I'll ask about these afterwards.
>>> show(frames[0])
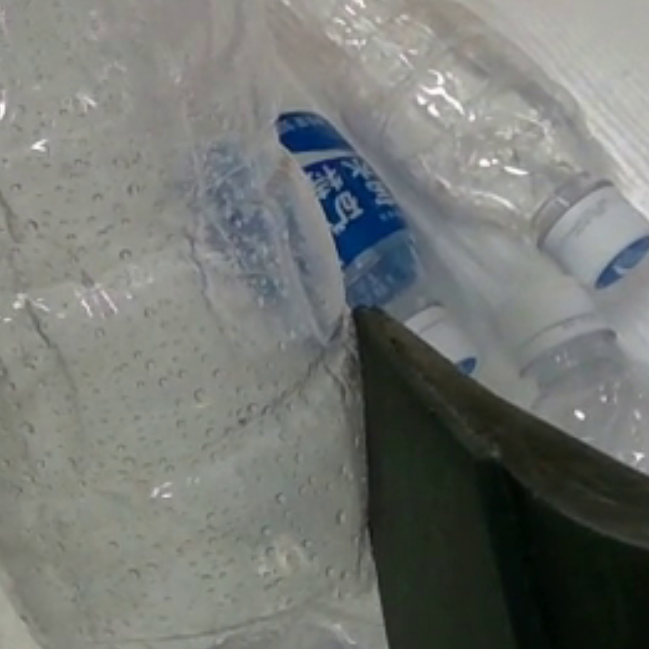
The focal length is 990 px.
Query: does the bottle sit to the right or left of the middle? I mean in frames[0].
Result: Right
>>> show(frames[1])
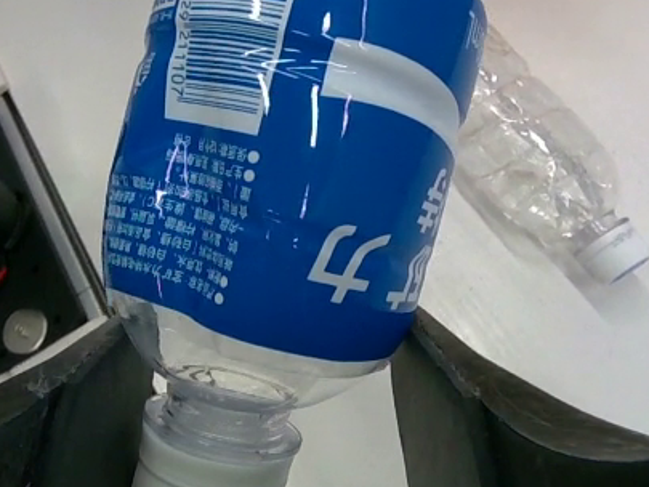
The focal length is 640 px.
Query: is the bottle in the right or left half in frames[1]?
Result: Right
